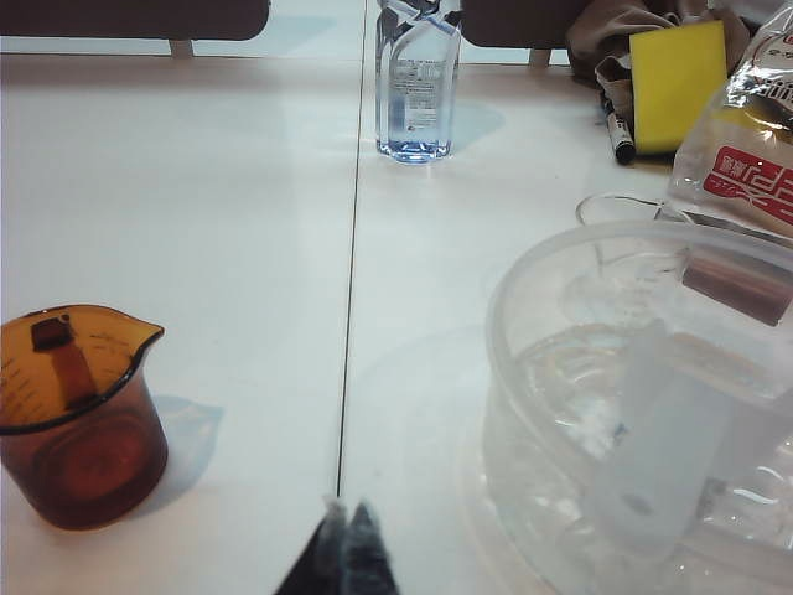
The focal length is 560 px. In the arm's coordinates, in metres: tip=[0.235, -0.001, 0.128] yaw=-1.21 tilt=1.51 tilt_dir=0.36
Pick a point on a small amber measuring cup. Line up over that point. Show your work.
Small amber measuring cup: at (78, 415)
Spot straight below the gripper: below the picture
Error right in the picture ≈ -0.088 m
Error up in the picture ≈ 0.058 m
Picture right, in the arm's axes = (cos(yaw), sin(yaw)) = (cos(-1.21), sin(-1.21)) = (0.353, -0.936)
Picture up, in the arm's axes = (-sin(yaw), cos(yaw)) = (0.936, 0.353)
Move = error right · picture right + error up · picture up = -0.088 · (0.353, -0.936) + 0.058 · (0.936, 0.353) = (0.023, 0.103) m
Target = tip + move = (0.235, -0.001) + (0.023, 0.103) = (0.258, 0.102) m
Distance to move = √(0.023² + 0.103²) = 0.106 m
Lined up before moving (within 0.02 m)? 0.106 ≥ 0.02, so no
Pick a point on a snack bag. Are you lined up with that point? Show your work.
Snack bag: at (750, 149)
Spot straight below the gripper: below the picture
Error right in the picture ≈ 0.209 m
Error up in the picture ≈ 0.270 m
Picture right, in the arm's axes = (cos(yaw), sin(yaw)) = (cos(-1.21), sin(-1.21)) = (0.353, -0.936)
Picture up, in the arm's axes = (-sin(yaw), cos(yaw)) = (0.936, 0.353)
Move = error right · picture right + error up · picture up = 0.209 · (0.353, -0.936) + 0.270 · (0.936, 0.353) = (0.326, -0.100) m
Target = tip + move = (0.235, -0.001) + (0.326, -0.100) = (0.561, -0.101) m
Distance to move = √(0.326² + (-0.100)²) = 0.341 m
Lined up (within 0.02 m)? 0.341 ≥ 0.02, so no
